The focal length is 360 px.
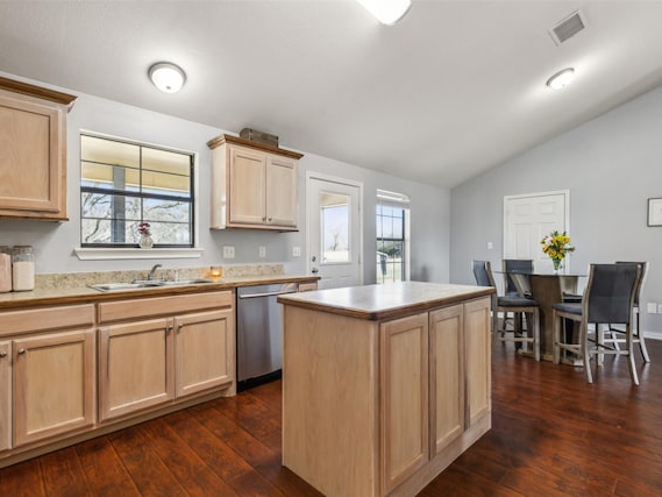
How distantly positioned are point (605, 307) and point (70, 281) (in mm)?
4310

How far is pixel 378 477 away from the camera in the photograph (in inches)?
58.6

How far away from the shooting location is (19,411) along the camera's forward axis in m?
1.88

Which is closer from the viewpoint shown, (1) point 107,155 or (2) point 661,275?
(1) point 107,155

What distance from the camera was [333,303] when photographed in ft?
5.47

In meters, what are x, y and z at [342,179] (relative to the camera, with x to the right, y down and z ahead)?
(0.15, -0.86, 4.51)

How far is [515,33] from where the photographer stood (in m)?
3.04

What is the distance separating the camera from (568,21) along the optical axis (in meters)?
3.03

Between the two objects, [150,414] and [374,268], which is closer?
[150,414]

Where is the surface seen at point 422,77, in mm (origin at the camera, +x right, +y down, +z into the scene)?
(846, -1574, 3315)

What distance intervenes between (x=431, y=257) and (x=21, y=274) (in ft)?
17.4

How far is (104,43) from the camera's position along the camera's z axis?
7.46 feet

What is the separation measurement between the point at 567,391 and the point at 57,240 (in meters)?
3.99

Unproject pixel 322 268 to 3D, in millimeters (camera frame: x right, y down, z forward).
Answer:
(-97, 235, 4273)

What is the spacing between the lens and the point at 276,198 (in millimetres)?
3457

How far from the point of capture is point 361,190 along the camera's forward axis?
4777mm

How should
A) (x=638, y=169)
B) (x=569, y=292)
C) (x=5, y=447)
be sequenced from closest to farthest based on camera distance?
(x=5, y=447), (x=569, y=292), (x=638, y=169)

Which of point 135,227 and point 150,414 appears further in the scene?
point 135,227

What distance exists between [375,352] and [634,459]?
5.58ft

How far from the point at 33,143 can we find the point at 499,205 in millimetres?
5922

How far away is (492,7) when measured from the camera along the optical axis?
8.89ft

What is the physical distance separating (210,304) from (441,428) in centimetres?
175

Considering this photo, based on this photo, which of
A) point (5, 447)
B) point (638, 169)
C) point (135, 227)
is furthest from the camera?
point (638, 169)
